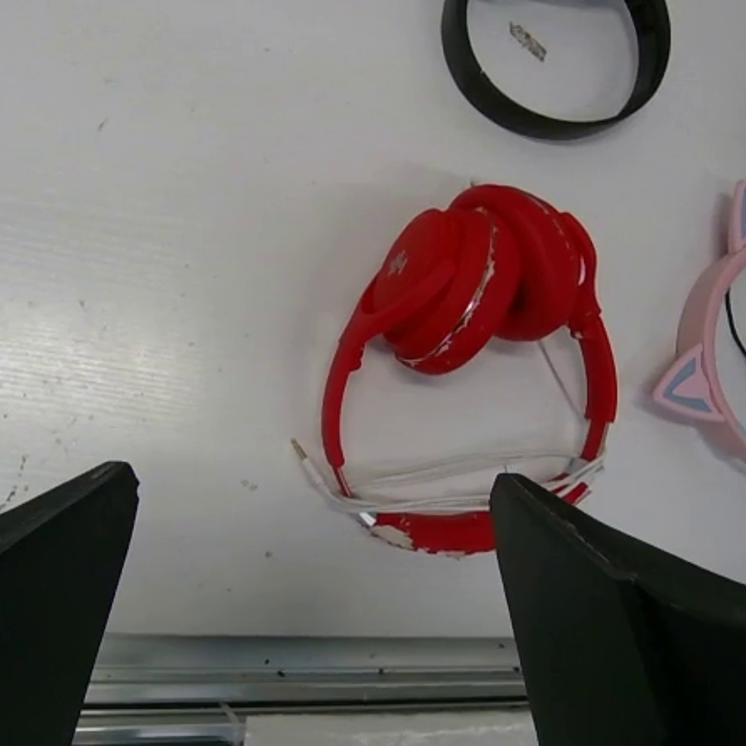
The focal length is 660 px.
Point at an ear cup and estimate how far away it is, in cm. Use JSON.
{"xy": [542, 308], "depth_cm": 34.7}
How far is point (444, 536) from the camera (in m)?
0.369
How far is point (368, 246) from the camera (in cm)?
39.2
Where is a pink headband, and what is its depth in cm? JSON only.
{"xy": [688, 392], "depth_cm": 42.0}
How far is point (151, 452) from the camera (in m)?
0.355
